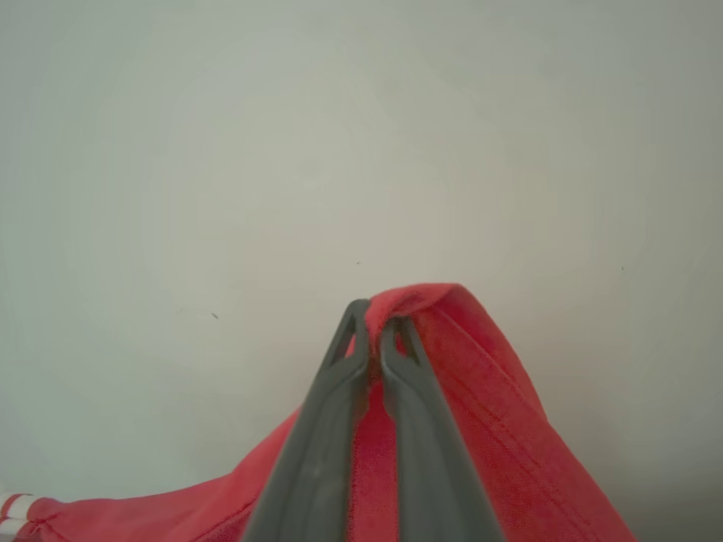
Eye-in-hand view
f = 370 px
**How far away from the viewer does the spot at pixel 688,224 sit?**
From the viewpoint of this photo, the spot at pixel 688,224 is 23.8 centimetres away.

**depth of the spot at pixel 514,108**
The distance from the camera to the spot at pixel 514,108 comes out to 22.9 centimetres.

**Depth of the spot at pixel 228,302 from the viewer?**
The z-distance from the camera to the spot at pixel 228,302 is 31.7 centimetres.

**Estimate the real-world distance between the spot at pixel 514,108 and the spot at pixel 228,302.**
The vector from the spot at pixel 514,108 to the spot at pixel 228,302 has a length of 26.1 centimetres.

**Estimate the true distance between the spot at pixel 664,377 and the spot at pixel 688,224.**
The distance of the spot at pixel 664,377 from the spot at pixel 688,224 is about 13.4 centimetres.

